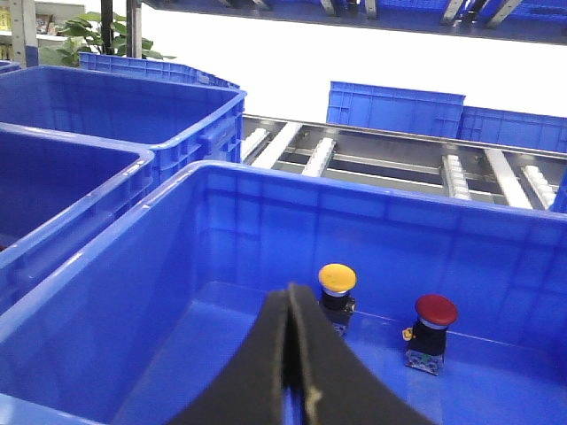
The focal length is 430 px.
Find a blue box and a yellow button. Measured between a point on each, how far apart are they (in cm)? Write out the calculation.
Blue box: at (359, 105), depth ≈ 113.3 cm
Yellow button: at (337, 278), depth ≈ 42.0 cm
Difference in the image plane ≈ 35.5 cm
Depth difference = 113.3 − 42.0 = 71.3 cm
Straight-line distance = √(difference in the image plane² + depth difference²) = √(35.5² + 71.3²) = 79.6 cm
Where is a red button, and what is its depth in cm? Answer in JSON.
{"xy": [434, 307], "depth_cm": 39.6}
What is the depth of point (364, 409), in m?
0.064
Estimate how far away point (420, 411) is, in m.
0.379
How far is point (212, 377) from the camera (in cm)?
39.5
